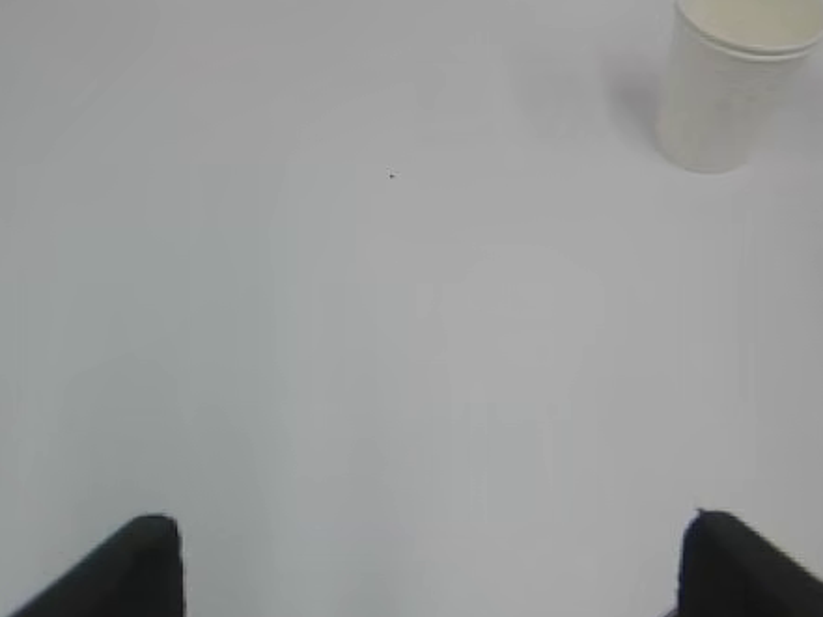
My camera shows the paper cup; should I move up or down in this frame to point straight at it? Format: JSON
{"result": "up"}
Approach-axis distance from fingertips to the paper cup, please. I need it in millimeters. Format: JSON
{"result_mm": 402}
Side offset from my fingertips to the paper cup? I need it in millimeters. Format: JSON Use signs: + is right.
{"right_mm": 166}
